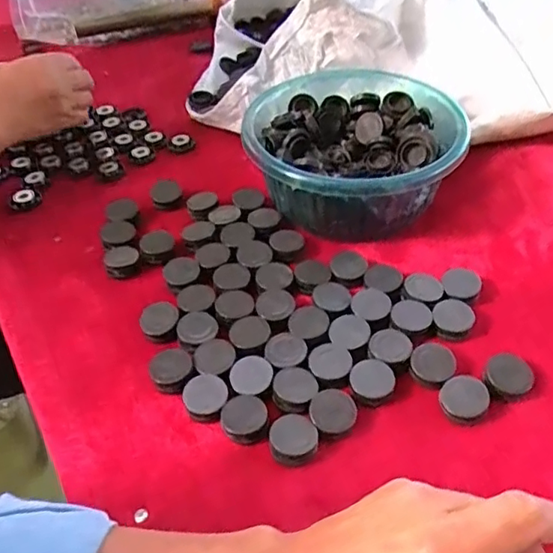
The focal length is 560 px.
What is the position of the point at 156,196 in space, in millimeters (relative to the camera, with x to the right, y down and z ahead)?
(-126, -83, 590)

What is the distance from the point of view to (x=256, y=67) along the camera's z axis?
0.631m

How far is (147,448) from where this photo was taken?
39.4cm

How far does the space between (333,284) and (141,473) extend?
0.217 metres

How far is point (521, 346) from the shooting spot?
438mm

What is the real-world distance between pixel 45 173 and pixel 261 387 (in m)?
0.412

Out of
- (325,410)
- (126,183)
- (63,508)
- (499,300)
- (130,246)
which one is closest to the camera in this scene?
(63,508)

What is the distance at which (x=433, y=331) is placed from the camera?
0.449 m

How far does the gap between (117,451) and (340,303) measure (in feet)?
0.680

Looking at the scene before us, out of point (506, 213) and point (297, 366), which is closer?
point (297, 366)

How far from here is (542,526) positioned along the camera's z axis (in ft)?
0.766

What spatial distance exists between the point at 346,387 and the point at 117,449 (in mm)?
169

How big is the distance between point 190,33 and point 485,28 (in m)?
0.522

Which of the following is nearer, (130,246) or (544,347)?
(544,347)

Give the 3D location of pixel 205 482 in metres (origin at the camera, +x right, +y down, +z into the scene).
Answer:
(-0.047, 0.136, 0.374)

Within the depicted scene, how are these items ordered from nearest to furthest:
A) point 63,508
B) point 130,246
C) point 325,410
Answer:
point 63,508 < point 325,410 < point 130,246

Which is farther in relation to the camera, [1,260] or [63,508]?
[1,260]

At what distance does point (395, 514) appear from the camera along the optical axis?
0.799ft

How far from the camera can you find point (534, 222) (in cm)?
55.2

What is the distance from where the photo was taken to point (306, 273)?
19.53 inches

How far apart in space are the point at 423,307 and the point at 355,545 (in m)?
0.254

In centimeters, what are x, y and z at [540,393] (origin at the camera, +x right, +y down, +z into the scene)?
(19.3, 8.6, 41.2)

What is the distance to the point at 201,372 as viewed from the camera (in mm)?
419
